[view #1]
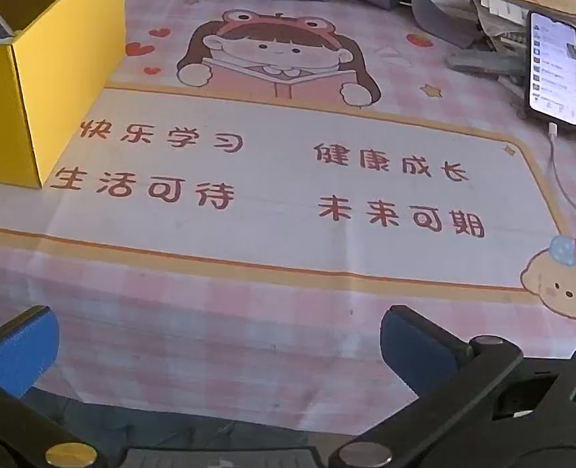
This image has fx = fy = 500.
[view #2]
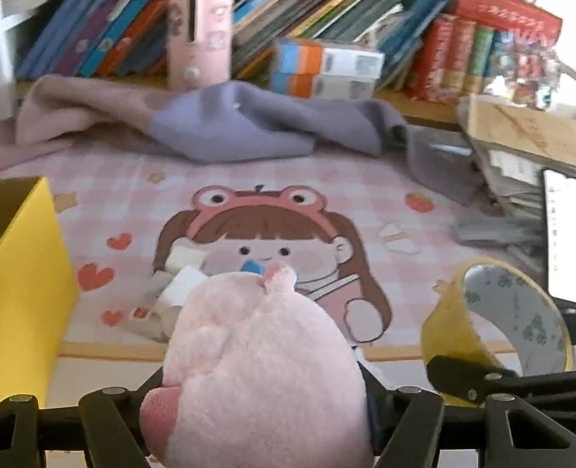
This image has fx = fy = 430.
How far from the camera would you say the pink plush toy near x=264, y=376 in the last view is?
0.093 m

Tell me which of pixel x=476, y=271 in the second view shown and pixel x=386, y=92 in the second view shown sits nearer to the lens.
Pixel x=476, y=271 in the second view shown

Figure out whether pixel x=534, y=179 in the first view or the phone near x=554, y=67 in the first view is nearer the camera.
Pixel x=534, y=179 in the first view

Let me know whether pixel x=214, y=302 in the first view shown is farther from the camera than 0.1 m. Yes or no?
Yes

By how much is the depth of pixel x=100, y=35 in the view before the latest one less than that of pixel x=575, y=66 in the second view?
0.209 m

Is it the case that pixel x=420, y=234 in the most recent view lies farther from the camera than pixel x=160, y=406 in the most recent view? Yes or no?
Yes

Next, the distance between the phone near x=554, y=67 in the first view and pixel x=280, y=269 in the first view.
0.438 m

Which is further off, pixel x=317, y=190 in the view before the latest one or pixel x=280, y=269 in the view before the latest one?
Pixel x=317, y=190 in the view before the latest one

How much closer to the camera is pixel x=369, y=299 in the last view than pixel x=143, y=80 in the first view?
0.087 m

